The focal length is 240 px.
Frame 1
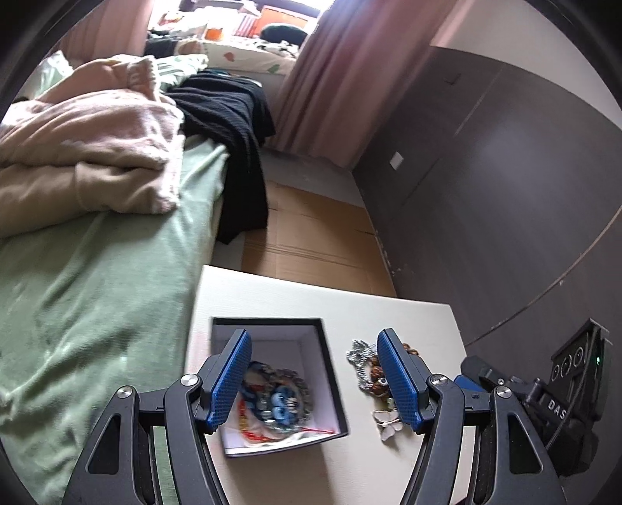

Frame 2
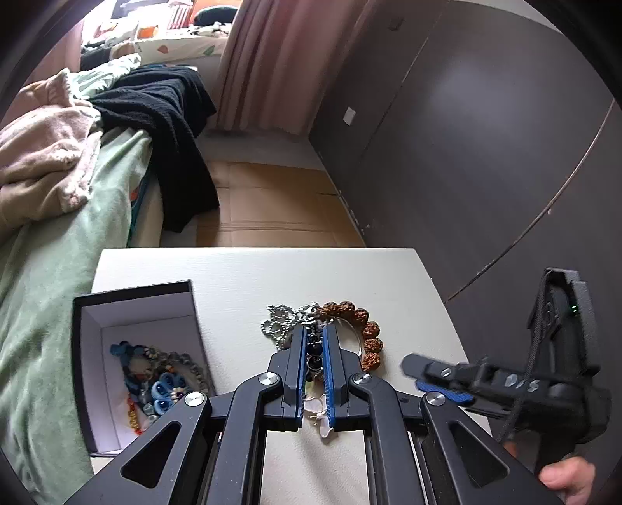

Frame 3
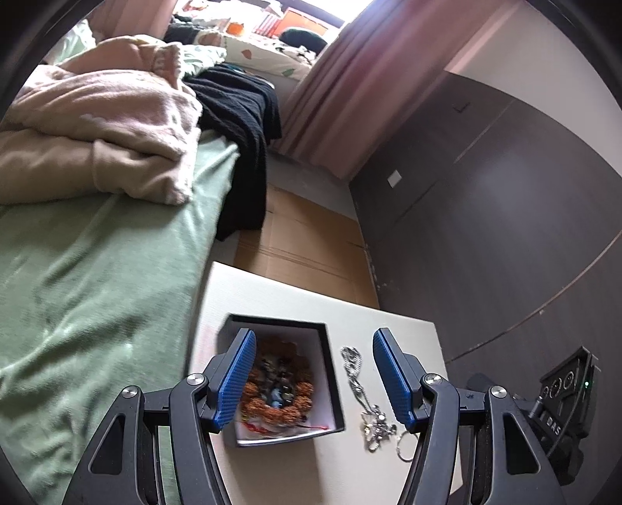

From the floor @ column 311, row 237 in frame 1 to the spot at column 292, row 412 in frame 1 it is ninety-one centimetres.
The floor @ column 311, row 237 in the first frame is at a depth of one hundred six centimetres.
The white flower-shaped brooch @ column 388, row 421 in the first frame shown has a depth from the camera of twenty-three centimetres.
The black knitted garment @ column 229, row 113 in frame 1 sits forty-nine centimetres from the camera.
